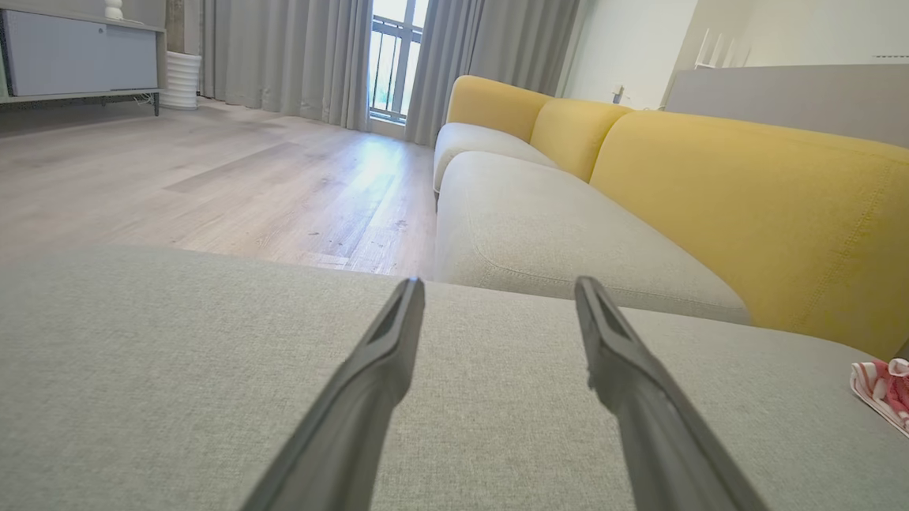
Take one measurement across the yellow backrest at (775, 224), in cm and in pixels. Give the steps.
True size ≈ 40.3 cm
Edges: (752, 315), (801, 130)
Apparent size = √((801 − 752)² + (315 − 130)²) = 191 px
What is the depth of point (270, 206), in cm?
142.5
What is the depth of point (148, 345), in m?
0.239
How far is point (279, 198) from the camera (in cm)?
151.7
